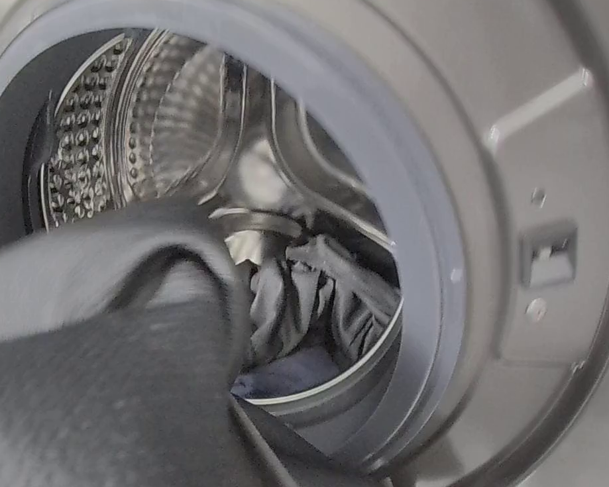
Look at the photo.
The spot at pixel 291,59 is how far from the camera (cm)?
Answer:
11.6 centimetres
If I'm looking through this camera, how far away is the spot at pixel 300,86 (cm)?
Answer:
11.9 centimetres
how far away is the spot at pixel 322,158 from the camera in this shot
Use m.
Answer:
0.421 metres
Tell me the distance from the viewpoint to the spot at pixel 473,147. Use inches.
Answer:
4.9 inches
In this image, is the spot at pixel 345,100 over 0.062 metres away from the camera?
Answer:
Yes
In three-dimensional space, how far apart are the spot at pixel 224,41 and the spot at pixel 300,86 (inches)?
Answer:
1.3 inches
